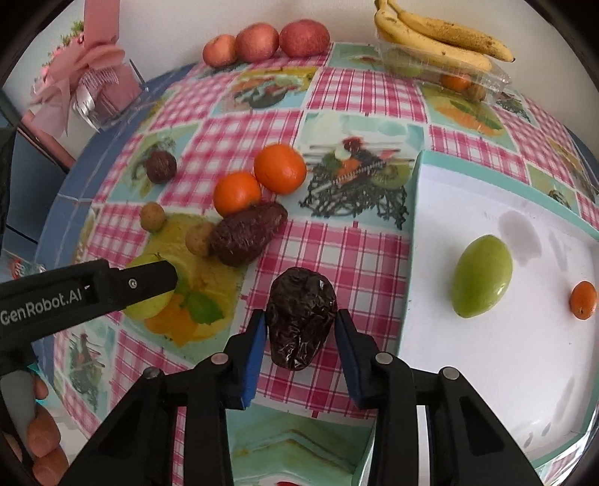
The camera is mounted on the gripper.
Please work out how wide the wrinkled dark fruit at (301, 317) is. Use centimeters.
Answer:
Approximately 3.5 cm.
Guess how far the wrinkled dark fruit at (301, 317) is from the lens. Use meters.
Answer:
Roughly 0.103 m from the viewpoint.
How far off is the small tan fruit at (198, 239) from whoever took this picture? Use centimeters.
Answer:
Approximately 14.9 cm.
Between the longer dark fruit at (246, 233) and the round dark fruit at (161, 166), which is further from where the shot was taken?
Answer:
The round dark fruit, by depth.
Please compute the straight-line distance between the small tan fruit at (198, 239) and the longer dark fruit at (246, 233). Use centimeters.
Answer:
Straight line: 4.1 cm.
